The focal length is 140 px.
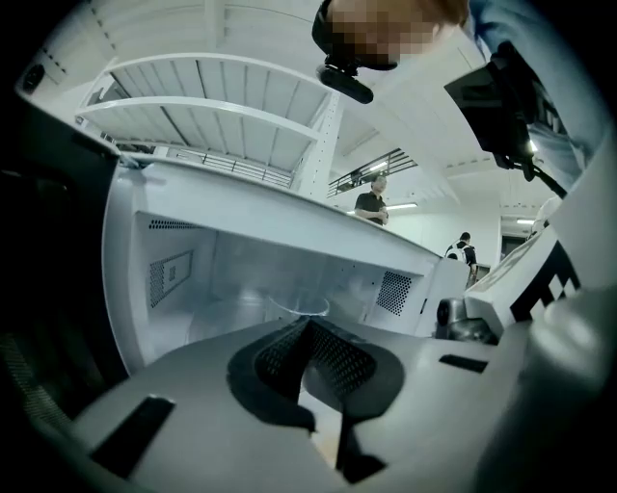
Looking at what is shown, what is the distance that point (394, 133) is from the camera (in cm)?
151.7

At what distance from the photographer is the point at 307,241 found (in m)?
0.095

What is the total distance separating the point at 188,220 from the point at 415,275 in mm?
234

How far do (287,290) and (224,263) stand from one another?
6.76 inches

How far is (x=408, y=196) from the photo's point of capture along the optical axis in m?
3.577

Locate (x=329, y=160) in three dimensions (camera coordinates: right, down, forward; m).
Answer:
(0.176, -0.737, 1.134)

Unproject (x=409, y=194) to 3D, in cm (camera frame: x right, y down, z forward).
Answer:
(280.0, -143.0, 346.5)

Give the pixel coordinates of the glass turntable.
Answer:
(300, 305)

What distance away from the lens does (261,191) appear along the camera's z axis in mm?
79

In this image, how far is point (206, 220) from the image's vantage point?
7.3 centimetres

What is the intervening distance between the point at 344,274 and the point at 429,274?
169mm

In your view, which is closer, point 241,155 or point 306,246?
point 306,246

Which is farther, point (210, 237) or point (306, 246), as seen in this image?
point (210, 237)

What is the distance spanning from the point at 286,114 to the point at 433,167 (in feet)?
8.326

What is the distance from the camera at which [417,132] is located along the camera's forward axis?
4.984ft

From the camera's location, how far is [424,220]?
10.940 feet

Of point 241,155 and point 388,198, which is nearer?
point 241,155

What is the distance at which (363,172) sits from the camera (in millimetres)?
4508
